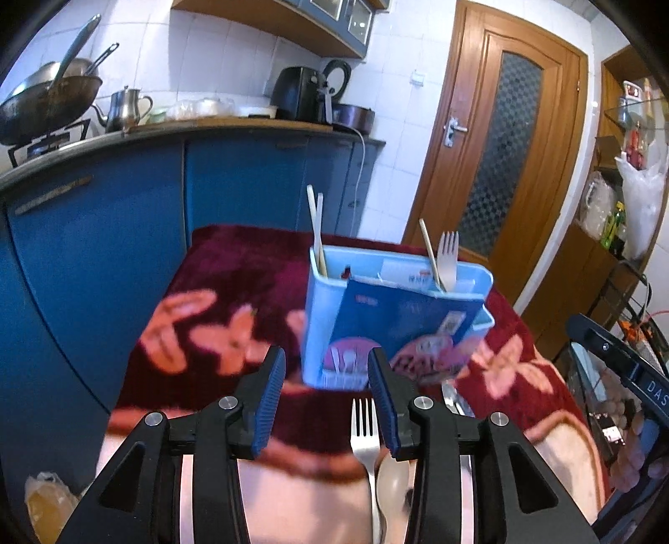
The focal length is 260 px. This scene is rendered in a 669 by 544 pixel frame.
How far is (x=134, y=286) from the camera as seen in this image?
427 millimetres

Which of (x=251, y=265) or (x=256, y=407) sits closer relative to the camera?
(x=256, y=407)

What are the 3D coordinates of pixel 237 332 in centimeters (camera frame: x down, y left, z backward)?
(4.9, 9.9, -26.5)

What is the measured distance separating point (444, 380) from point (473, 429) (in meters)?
0.212

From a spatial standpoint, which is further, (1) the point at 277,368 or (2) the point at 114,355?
(2) the point at 114,355

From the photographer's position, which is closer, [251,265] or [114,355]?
[251,265]

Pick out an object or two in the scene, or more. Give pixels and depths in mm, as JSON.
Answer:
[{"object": "pale spoon", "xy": [391, 481], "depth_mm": 157}]

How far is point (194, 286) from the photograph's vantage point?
305 millimetres

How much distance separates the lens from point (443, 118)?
3.576 feet

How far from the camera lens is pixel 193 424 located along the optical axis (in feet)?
0.220

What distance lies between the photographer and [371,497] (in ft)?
0.476

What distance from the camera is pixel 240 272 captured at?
13.76 inches

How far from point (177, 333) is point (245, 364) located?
0.085m

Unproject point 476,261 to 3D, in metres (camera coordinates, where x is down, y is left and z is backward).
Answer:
(-0.151, -0.895, -1.373)

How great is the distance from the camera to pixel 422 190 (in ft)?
4.411

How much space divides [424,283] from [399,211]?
1369 mm

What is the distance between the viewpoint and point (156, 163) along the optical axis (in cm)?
36.3

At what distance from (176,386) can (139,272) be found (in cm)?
36.6
